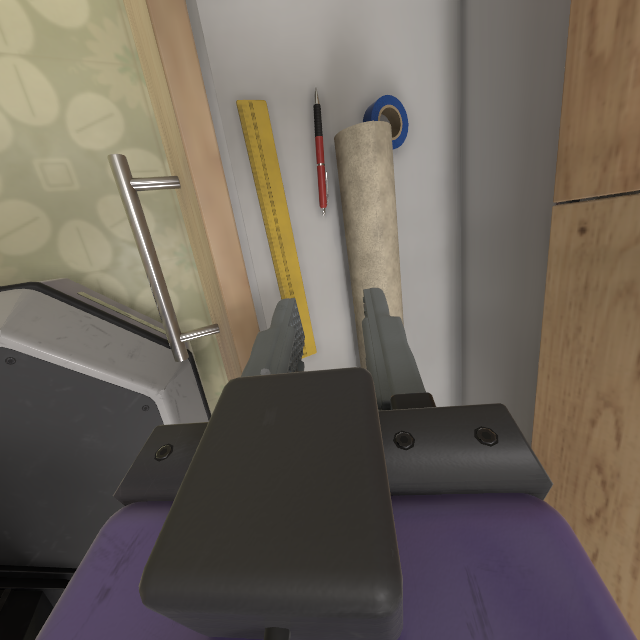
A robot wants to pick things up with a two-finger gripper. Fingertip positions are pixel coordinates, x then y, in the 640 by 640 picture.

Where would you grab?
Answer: [[307, 153], [329, 156]]

